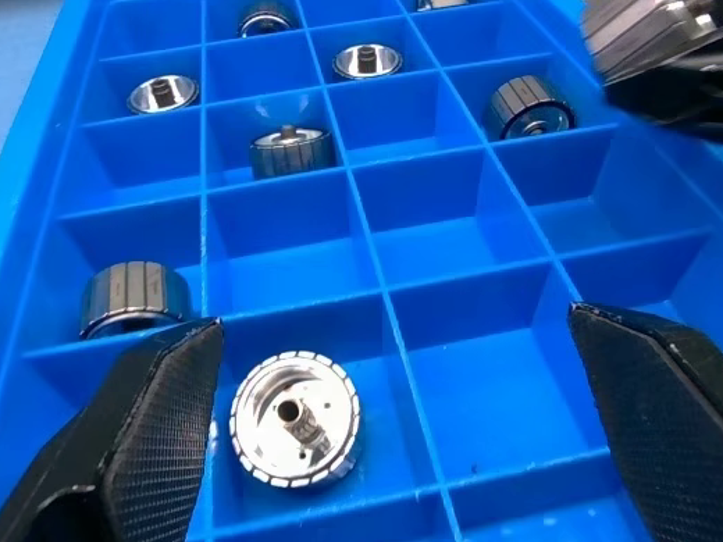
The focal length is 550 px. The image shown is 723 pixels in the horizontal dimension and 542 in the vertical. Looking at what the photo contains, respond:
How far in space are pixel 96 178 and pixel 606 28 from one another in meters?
0.19

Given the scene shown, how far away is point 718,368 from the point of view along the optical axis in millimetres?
73

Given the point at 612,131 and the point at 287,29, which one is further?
the point at 287,29

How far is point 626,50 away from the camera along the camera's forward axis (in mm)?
149

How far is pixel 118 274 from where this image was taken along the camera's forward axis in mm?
163

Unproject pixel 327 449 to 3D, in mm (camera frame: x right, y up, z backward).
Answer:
(-9, -48, -150)

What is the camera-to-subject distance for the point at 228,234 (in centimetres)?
20.3

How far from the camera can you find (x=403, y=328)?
0.18 metres

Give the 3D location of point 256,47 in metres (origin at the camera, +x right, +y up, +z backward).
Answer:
(-0.047, 0.101, -0.245)

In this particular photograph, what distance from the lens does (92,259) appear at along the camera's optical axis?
19.2cm

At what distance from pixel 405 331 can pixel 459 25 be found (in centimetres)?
16.6

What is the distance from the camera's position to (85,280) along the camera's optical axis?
0.19 metres

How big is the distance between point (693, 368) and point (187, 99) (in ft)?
0.75

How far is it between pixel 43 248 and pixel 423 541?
5.43 inches

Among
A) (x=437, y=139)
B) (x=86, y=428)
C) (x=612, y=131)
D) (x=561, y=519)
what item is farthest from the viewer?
(x=437, y=139)

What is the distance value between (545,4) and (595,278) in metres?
0.13

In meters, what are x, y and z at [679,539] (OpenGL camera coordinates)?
(0.042, -0.035, -0.074)

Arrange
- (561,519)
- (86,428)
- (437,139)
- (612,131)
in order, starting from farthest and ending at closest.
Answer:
1. (437,139)
2. (612,131)
3. (561,519)
4. (86,428)

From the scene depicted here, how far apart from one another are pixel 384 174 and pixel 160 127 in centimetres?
9.4

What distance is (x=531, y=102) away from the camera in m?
0.22

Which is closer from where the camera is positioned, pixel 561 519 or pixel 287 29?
pixel 561 519

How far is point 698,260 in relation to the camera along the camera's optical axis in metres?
0.17

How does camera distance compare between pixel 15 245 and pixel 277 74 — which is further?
pixel 277 74
